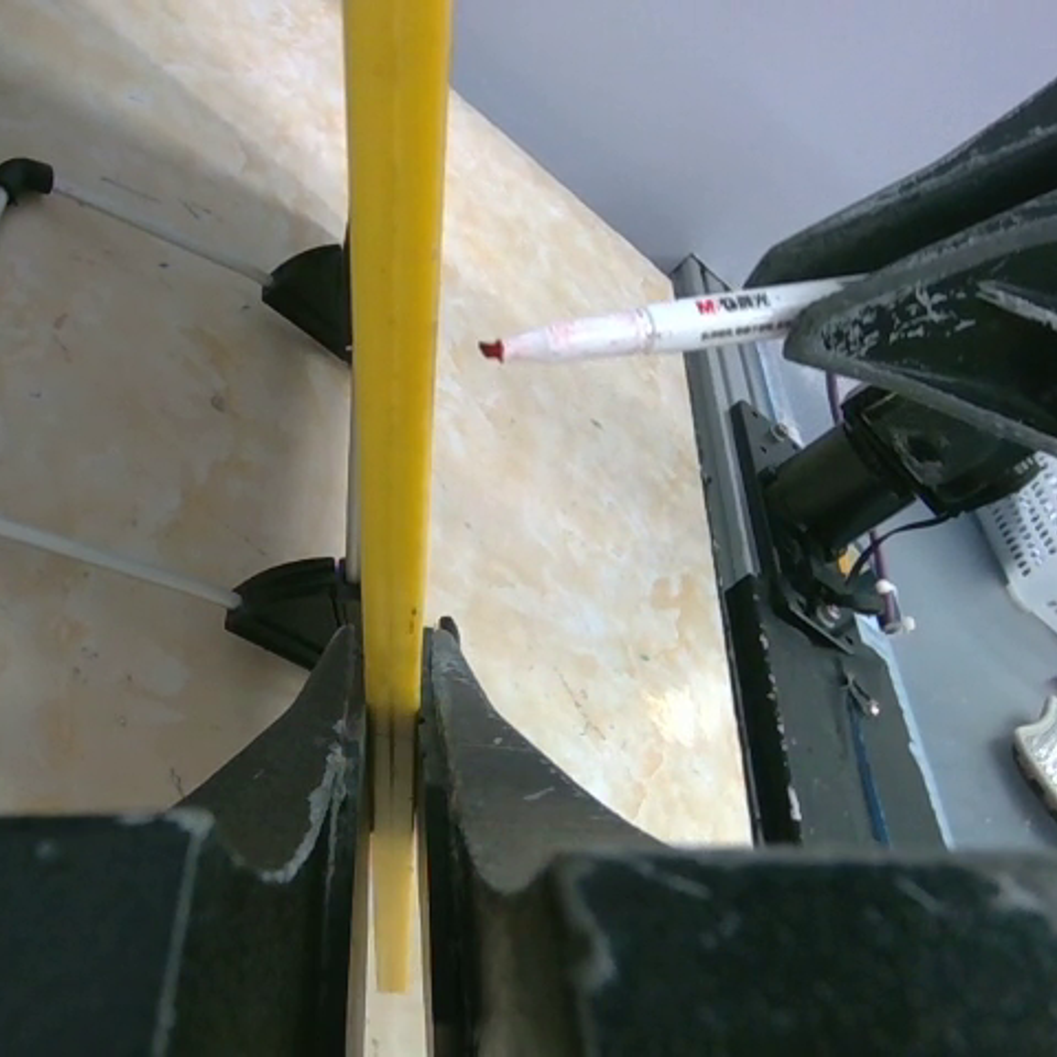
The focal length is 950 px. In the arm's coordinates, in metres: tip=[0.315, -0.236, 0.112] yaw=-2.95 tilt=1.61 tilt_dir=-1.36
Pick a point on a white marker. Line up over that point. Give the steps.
White marker: at (732, 318)
Going straight down, the gripper lands at: (144, 884)
Gap right in the picture ≈ 0.045 m
Gap up in the picture ≈ 0.064 m
Picture right, in the arm's axes = (cos(yaw), sin(yaw)) = (cos(-2.95), sin(-2.95)) = (-0.982, -0.190)
Picture up, in the arm's axes = (-sin(yaw), cos(yaw)) = (0.190, -0.982)
Move = gap right · picture right + gap up · picture up = 0.045 · (-0.982, -0.190) + 0.064 · (0.190, -0.982) = (-0.032, -0.071) m
Goal = tip + move = (0.315, -0.236) + (-0.032, -0.071) = (0.283, -0.307) m
Distance to move = √((-0.032)² + (-0.071)²) = 0.078 m
Lined up to begin with (within 0.02 m)? 0.078 ≥ 0.02, so no
